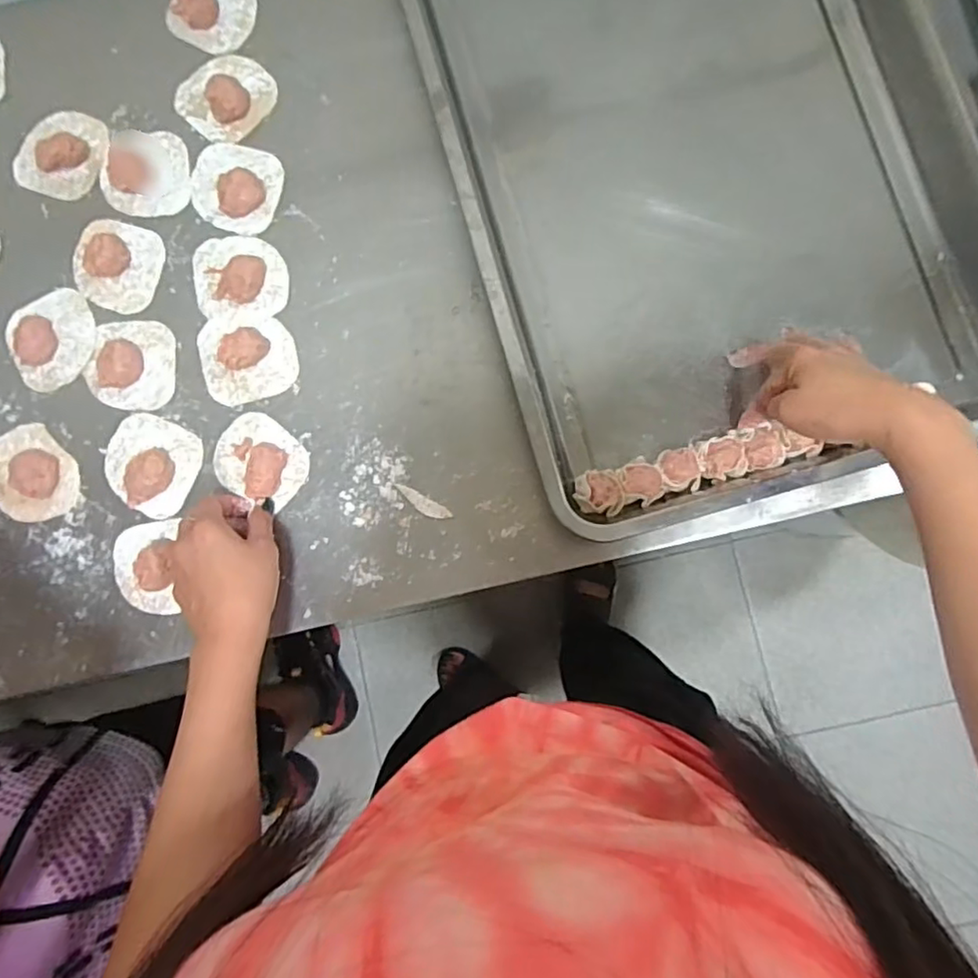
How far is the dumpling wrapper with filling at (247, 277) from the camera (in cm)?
52.8
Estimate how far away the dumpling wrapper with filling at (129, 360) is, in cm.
52.1
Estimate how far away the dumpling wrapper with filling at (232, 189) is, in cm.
53.5
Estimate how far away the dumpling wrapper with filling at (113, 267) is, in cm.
54.0
